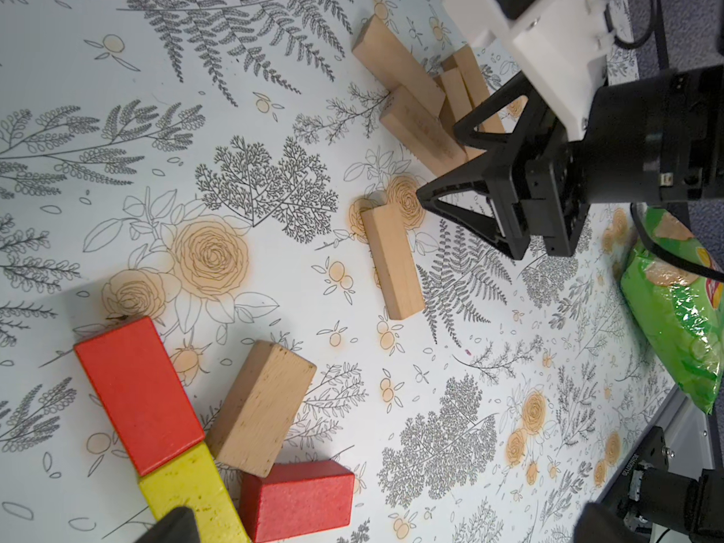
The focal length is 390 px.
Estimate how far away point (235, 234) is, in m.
0.220
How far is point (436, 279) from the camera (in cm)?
31.1
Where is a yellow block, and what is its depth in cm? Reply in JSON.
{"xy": [184, 482], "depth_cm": 17.6}
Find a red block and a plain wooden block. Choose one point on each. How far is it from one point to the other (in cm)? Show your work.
Red block: at (127, 364), depth ≈ 16.4 cm
Plain wooden block: at (265, 398), depth ≈ 19.9 cm
Gap in the image plane ≈ 5.3 cm
Depth gap = 19.9 − 16.4 = 3.5 cm
Distance = √(gap in the image plane² + depth gap²) = √(5.3² + 3.5²) = 6.4 cm
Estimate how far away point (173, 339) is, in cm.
20.0
